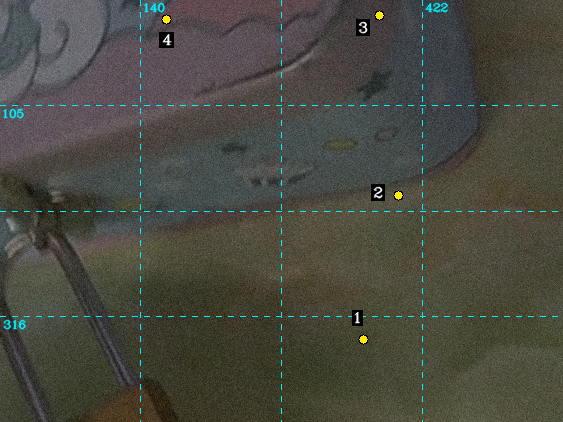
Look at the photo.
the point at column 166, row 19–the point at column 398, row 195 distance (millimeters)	75
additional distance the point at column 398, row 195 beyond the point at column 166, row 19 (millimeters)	54
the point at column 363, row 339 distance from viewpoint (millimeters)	180
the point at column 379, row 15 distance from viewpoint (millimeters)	121
